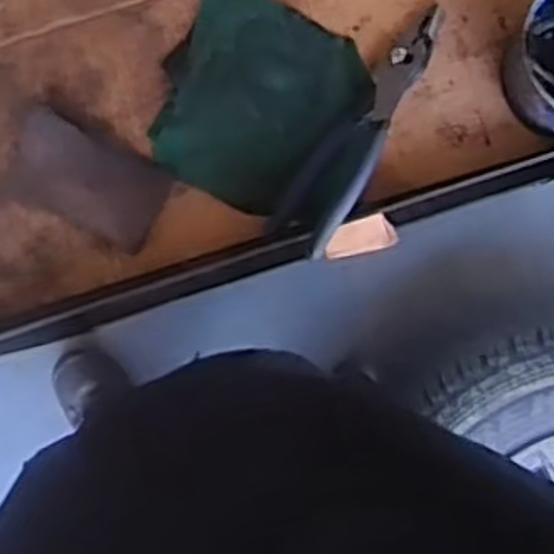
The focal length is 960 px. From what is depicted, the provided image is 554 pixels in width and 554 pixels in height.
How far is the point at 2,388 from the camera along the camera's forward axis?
5.349 ft

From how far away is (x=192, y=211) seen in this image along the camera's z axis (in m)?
0.705

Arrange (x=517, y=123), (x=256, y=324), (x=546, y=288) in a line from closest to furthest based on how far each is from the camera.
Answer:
(x=517, y=123), (x=546, y=288), (x=256, y=324)

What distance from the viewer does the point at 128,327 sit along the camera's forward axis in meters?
1.552

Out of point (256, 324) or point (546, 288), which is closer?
point (546, 288)

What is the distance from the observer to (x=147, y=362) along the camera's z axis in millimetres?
1543

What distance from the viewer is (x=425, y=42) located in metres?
0.680

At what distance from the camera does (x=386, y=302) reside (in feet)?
4.937

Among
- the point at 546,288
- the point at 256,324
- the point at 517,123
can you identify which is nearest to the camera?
the point at 517,123

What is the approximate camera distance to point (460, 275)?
4.730 ft

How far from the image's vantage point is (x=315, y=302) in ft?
5.093

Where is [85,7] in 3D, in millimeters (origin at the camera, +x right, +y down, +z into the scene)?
(-142, -201, 724)

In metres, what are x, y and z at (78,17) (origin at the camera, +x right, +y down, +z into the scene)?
(-0.147, -0.193, 0.723)

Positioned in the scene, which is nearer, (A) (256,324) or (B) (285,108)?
(B) (285,108)

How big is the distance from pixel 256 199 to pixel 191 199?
0.050 meters

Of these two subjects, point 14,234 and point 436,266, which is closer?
point 14,234

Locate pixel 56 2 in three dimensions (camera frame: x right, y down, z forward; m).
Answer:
(-0.164, -0.205, 0.725)

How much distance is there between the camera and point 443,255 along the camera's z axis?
57.30 inches

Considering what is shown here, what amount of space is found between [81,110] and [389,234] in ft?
2.254

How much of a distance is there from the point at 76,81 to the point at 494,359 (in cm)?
74.2

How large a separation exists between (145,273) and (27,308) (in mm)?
95

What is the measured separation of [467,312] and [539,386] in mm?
225

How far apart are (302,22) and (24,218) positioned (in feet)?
0.827
